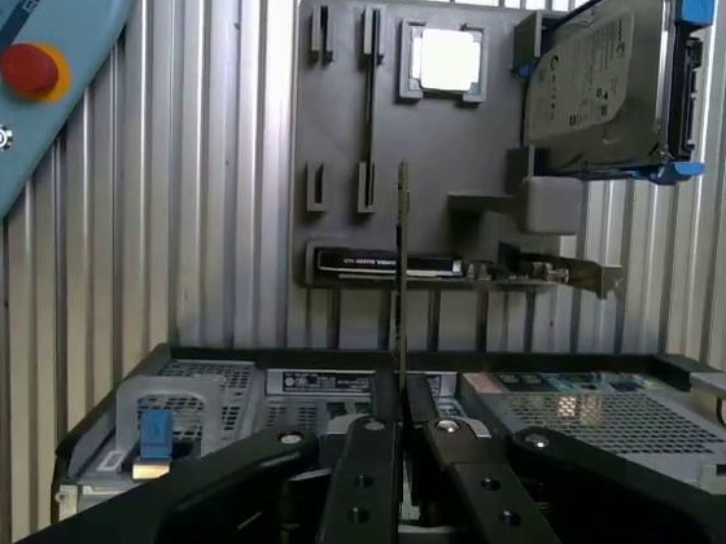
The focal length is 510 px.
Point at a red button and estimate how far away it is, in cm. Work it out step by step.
Location: (29, 71)
Edges: (10, 88), (46, 52)
Size in the image = √((46 - 10)² + (88 - 52)²) = 51 px
Physical size ≈ 3.0 cm
Depth = focal length × physical size / size in the image = 510 × 3.0 / 51 = 30.0 cm
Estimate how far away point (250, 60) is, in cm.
37.3
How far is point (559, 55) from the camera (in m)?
0.338
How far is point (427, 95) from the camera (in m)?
0.380
